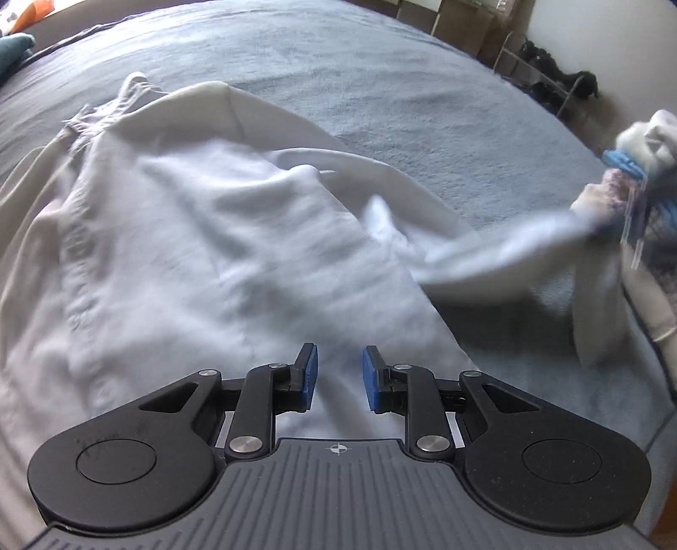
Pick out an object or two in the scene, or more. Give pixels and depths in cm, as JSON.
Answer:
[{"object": "white shirt", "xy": [203, 237], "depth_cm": 19.1}, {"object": "grey bedspread", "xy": [381, 85], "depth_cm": 37.2}]

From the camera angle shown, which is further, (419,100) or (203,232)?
(419,100)

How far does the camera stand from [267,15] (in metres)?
0.58

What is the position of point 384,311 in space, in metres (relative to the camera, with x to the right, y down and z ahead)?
(0.025, 0.015, 0.169)

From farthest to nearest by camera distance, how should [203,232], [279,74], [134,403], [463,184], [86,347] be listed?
[279,74] → [463,184] → [203,232] → [86,347] → [134,403]

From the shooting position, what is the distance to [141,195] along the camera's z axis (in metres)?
0.21

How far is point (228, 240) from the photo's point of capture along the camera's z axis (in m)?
0.19

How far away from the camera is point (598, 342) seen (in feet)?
0.60

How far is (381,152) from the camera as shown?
27.8 centimetres

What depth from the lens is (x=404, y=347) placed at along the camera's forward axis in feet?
0.52

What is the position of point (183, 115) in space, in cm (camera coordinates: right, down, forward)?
(-14.5, -15.7, 24.5)

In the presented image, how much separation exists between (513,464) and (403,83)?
0.48 m

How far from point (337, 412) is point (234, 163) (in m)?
0.20

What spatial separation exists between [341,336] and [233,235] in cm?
9.4

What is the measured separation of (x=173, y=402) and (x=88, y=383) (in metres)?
0.11

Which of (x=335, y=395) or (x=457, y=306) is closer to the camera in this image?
(x=335, y=395)

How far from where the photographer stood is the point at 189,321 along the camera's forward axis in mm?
163

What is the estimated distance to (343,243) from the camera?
0.627ft
